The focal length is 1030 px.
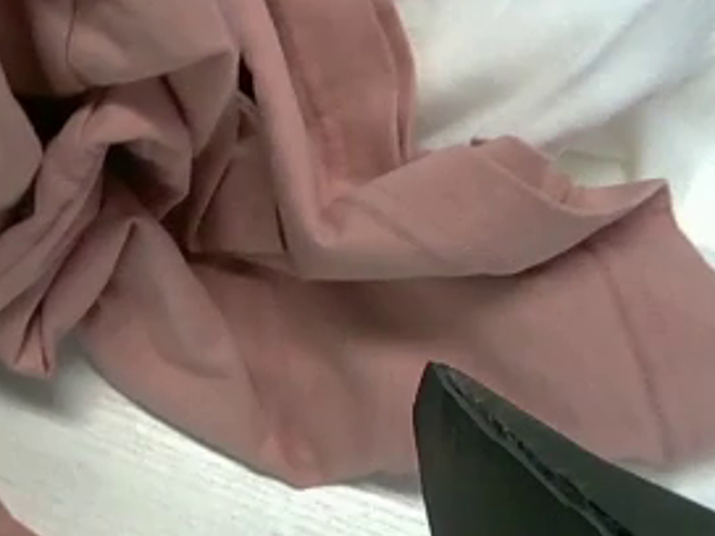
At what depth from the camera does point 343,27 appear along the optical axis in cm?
26.9

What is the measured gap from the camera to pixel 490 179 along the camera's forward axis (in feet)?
0.79

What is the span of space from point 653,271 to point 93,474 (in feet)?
0.56

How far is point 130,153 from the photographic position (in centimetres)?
25.5

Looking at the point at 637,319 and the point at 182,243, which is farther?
the point at 182,243

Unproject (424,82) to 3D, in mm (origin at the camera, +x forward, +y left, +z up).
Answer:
(276, -17, 48)

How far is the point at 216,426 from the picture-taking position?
30.5 centimetres

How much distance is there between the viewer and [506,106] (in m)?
0.27

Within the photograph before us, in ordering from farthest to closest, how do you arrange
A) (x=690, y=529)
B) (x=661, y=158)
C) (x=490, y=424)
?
(x=661, y=158) > (x=490, y=424) > (x=690, y=529)

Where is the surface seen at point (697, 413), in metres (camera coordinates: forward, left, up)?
(0.256, -0.078, -0.034)

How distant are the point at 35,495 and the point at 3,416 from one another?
27mm

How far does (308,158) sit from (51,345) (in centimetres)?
9.2

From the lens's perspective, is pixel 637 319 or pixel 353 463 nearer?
pixel 637 319

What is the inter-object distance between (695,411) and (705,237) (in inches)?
3.59

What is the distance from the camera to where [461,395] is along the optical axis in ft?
0.45

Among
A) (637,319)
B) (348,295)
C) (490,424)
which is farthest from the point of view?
(348,295)

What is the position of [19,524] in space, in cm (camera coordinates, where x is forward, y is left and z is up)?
(30.1, 10.2, -7.8)

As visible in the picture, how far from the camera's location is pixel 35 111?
24.1 centimetres

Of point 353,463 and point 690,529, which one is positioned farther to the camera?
point 353,463

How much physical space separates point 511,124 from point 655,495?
17.8 cm

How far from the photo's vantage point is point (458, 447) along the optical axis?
134 millimetres

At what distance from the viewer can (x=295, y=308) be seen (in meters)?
0.30

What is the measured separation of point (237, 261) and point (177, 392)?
1.70 inches
